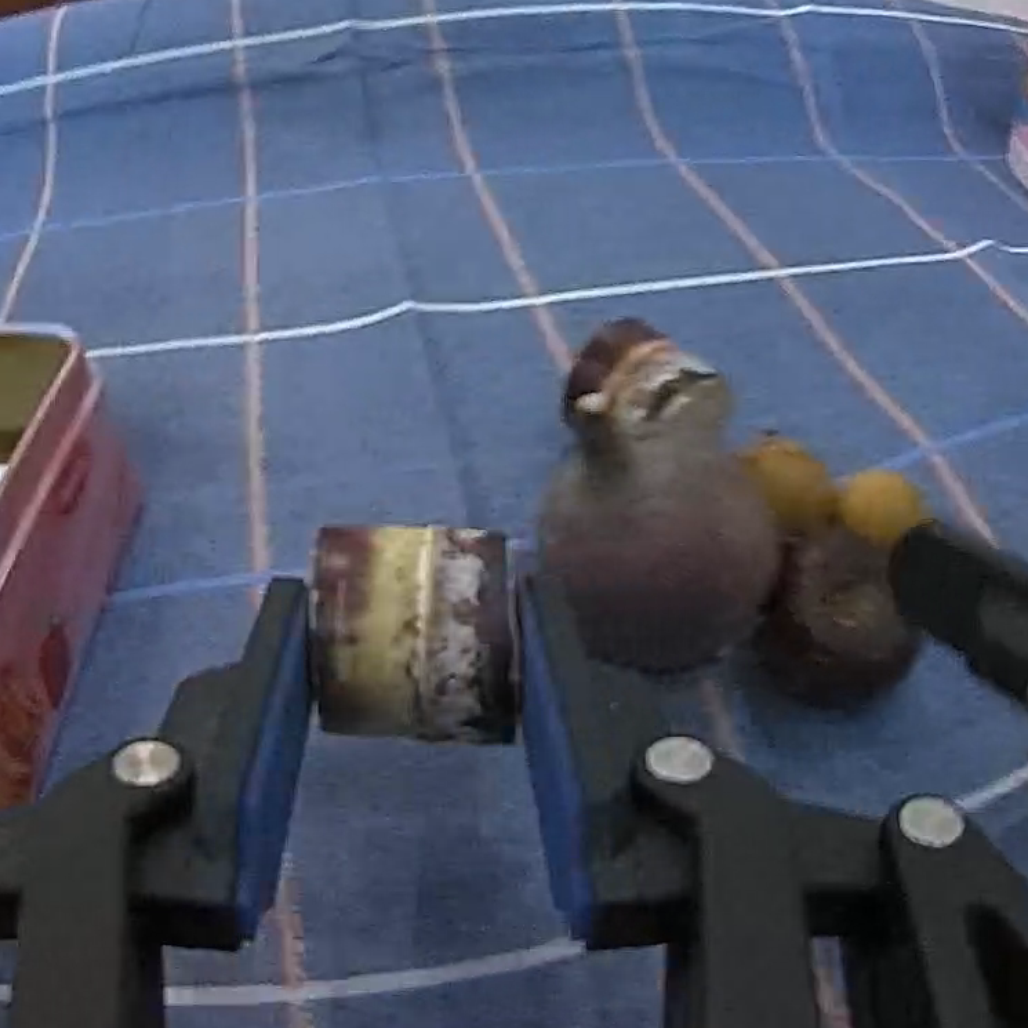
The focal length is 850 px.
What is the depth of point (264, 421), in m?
0.223
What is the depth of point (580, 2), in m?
0.361
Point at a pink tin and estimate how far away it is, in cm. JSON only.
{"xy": [77, 467], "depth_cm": 16.8}
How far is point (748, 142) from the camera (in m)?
0.354
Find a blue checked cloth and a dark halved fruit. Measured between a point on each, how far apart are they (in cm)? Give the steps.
Blue checked cloth: at (436, 164), depth ≈ 33.5 cm
Dark halved fruit: at (417, 650), depth ≈ 10.9 cm
Difference across the image ≈ 12.6 cm
Depth difference = 33.5 − 10.9 = 22.6 cm
Distance = √(difference across the image² + depth difference²) = √(12.6² + 22.6²) = 25.9 cm
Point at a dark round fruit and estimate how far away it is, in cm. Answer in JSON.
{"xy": [835, 620], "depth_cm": 14.4}
